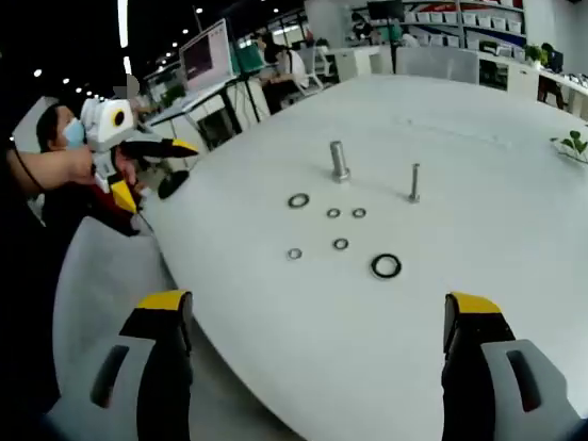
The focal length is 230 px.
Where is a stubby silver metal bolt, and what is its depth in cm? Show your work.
Position in the image: (341, 172)
Opposite edges: (338, 140), (342, 181)
Size in the image = √((342 − 338)² + (181 − 140)²) = 41 px
Real size ≈ 6.6 cm
Depth = focal length × real size / size in the image = 230 × 6.6 / 41 = 37.0 cm
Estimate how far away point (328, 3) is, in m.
3.140
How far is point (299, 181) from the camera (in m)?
0.395
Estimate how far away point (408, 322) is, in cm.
17.5
